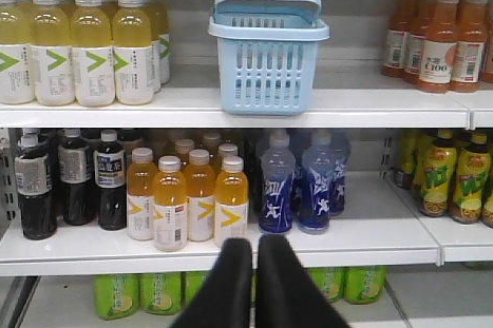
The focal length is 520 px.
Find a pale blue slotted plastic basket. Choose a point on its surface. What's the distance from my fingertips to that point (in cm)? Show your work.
Where the fingertips would meet: pixel (256, 273), depth: about 12.0 cm
Pale blue slotted plastic basket: pixel (270, 34), depth: about 80.6 cm
Ahead = object depth - fingertip depth = 80.6 - 12.0 = 68.6 cm
Right of the fingertips: about 2.3 cm
Down from the fingertips: about -19.9 cm
Total distance = sqrt(ahead^2 + right^2 + down^2) = sqrt(68.6^2 + 2.3^2 + (-19.9)^2) = 71.5 cm
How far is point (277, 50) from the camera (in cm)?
84.0
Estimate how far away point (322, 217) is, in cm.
109.3
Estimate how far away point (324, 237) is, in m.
1.096
